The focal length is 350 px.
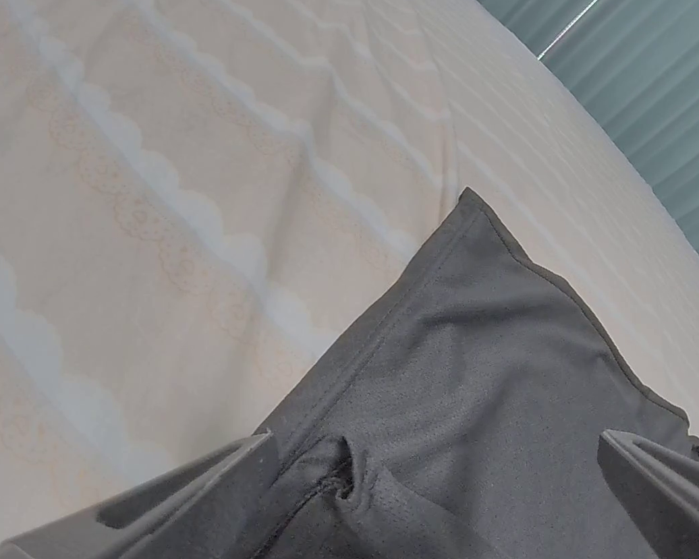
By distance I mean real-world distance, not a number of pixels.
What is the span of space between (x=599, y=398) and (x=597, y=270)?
0.170 m

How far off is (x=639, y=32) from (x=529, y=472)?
170.9 centimetres

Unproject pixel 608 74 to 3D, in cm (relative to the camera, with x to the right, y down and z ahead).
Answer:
(104.9, -89.0, 107.5)

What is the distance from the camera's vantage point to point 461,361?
0.531 feet

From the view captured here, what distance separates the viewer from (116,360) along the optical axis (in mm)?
108

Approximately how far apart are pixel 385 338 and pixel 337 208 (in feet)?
0.237

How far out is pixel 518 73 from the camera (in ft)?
1.895

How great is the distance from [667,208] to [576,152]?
1287mm

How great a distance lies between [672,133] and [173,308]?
1811 mm

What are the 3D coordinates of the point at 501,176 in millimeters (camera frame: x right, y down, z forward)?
(137, -96, 293)

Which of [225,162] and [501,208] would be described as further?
[501,208]

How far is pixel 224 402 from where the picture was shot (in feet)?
0.384

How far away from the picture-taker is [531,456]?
150 mm

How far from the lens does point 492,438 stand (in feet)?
0.484

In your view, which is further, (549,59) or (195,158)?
(549,59)

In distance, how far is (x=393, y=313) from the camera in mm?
162

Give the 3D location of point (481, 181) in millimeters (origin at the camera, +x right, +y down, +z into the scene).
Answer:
(106, -82, 267)

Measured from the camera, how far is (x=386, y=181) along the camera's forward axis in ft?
0.689

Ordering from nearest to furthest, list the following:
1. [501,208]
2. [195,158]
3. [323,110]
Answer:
[195,158], [323,110], [501,208]

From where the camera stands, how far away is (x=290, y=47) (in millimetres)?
243

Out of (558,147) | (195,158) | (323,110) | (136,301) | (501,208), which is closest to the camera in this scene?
(136,301)

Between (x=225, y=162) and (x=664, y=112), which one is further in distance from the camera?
(x=664, y=112)

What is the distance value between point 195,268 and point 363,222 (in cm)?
8.8
